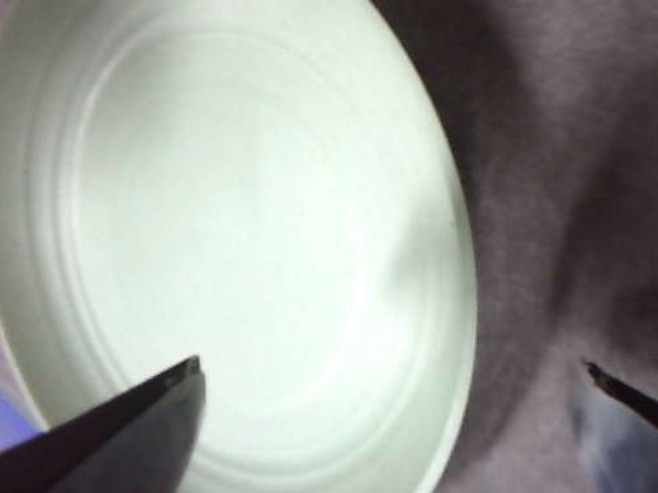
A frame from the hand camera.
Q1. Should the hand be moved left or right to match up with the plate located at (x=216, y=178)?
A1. Left.

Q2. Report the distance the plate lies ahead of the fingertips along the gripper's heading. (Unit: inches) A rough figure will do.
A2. 3 inches.

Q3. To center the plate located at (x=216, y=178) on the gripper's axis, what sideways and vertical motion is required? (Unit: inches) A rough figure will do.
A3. Left 2 inches, then up 1 inch.

